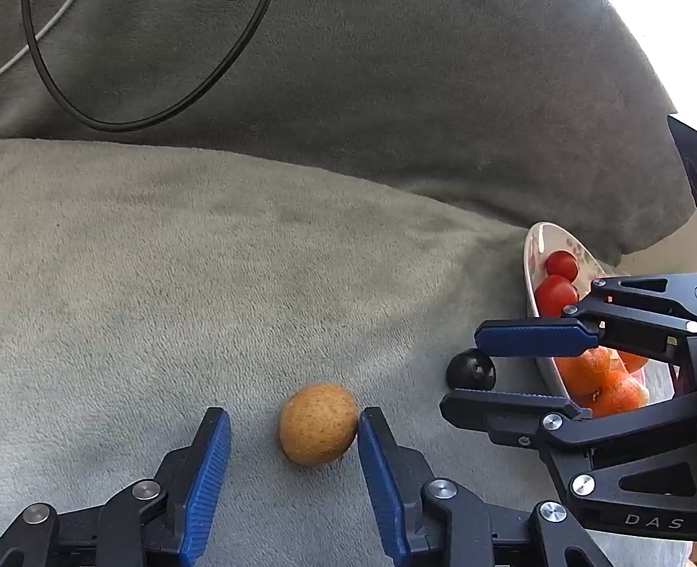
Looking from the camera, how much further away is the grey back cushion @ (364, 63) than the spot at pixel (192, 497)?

by 4.3 inches

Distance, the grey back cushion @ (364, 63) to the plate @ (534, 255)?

About 6.4 inches.

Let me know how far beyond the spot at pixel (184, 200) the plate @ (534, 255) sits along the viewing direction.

About 3.2 inches further away.

